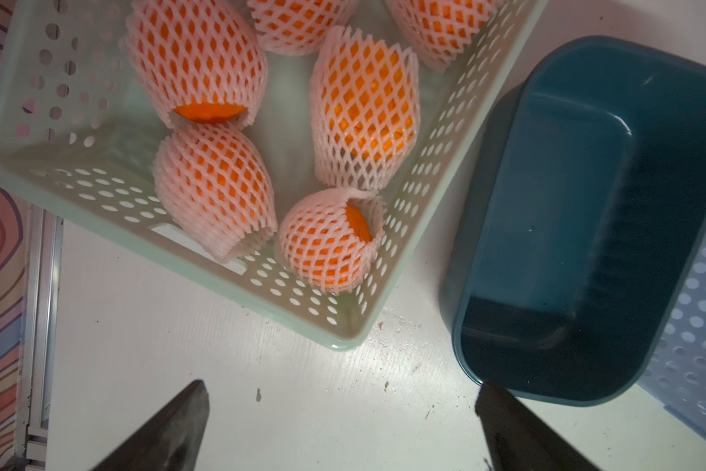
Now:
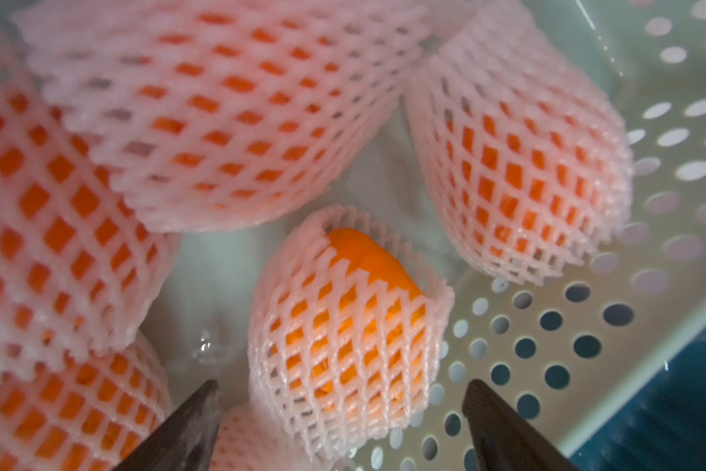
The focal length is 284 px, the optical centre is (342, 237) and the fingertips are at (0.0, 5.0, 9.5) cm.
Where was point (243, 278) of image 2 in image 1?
[300, 118]
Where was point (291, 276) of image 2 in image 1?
[332, 49]
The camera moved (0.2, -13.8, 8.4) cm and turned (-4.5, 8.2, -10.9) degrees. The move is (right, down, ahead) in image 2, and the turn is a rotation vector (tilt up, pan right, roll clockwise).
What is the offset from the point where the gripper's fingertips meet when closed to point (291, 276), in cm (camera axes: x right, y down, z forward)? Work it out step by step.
In image 1: (332, 49)
Lens distortion: small, but non-square pixels can throw off triangulation
Depth by eye ~ 9.6 cm
Right of the camera = (x - centre x) * depth / focal length = (291 - 342) * 9.6 / 284 = -1.7 cm
Down from the camera = (y - centre y) * depth / focal length = (276 - 237) * 9.6 / 284 = 1.3 cm
From the fingertips = (right, down, depth) - fingertips = (-1.7, 1.3, 9.6) - (0.0, 5.0, 9.5) = (-1.7, -3.7, 0.1) cm
Between the fingers? no
